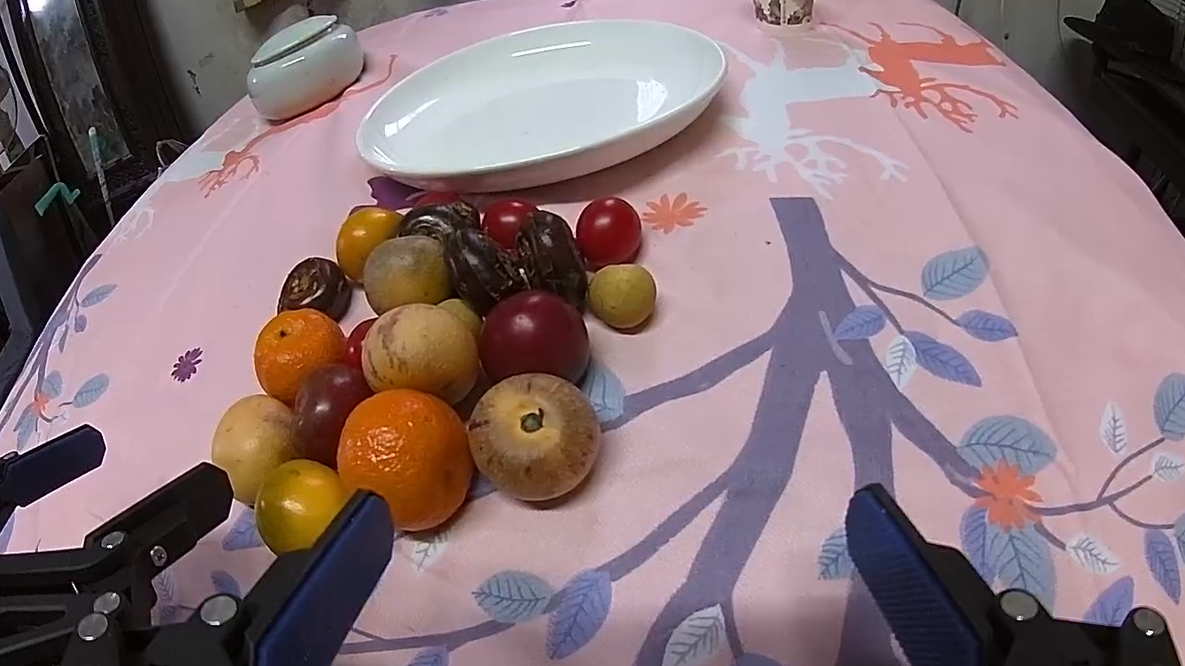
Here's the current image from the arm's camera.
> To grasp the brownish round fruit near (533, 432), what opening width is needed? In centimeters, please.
4.1 centimeters, roughly.
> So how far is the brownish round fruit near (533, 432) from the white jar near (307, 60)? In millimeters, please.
My estimate is 513 millimeters.
